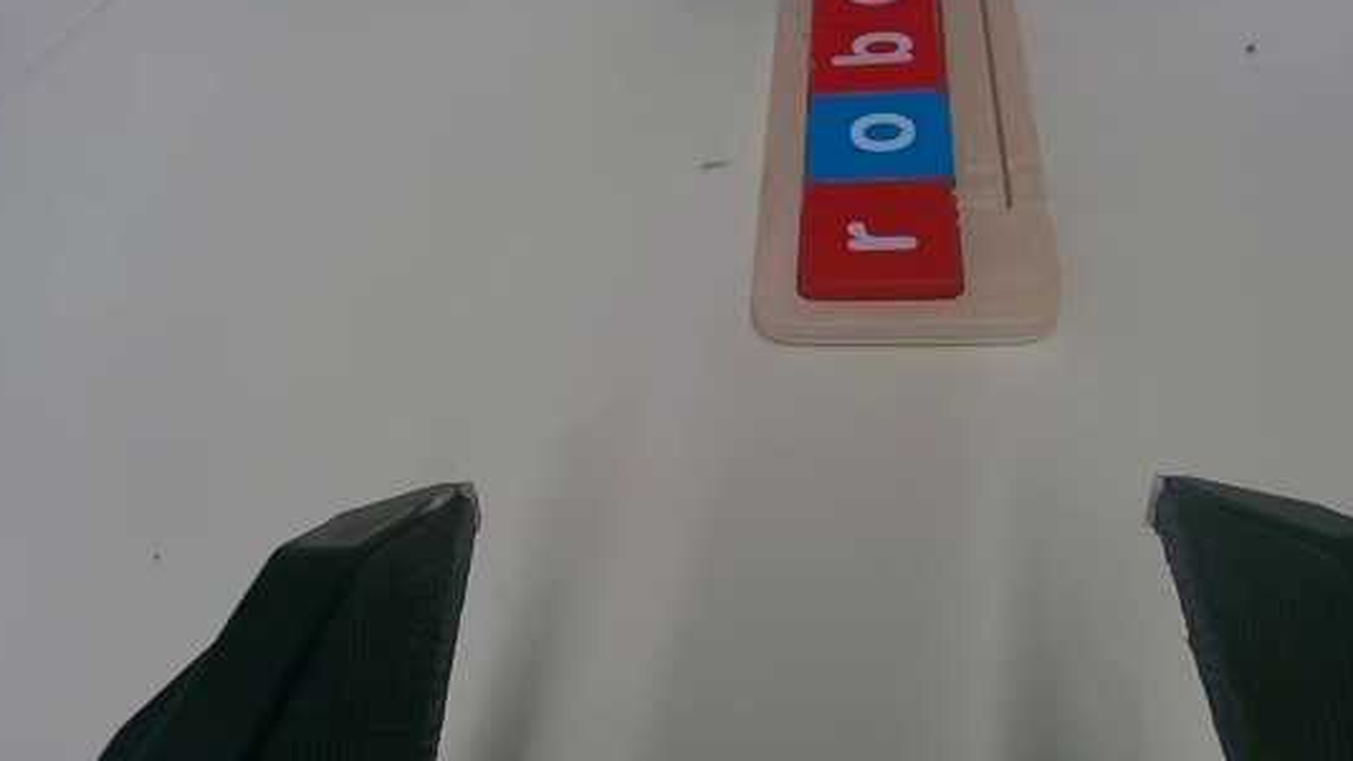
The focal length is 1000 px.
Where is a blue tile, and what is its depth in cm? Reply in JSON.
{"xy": [866, 137], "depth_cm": 21.4}
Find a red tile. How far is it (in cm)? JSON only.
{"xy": [876, 238], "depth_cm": 19.5}
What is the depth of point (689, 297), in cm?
20.3
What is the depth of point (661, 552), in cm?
16.7
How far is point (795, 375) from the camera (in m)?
0.188
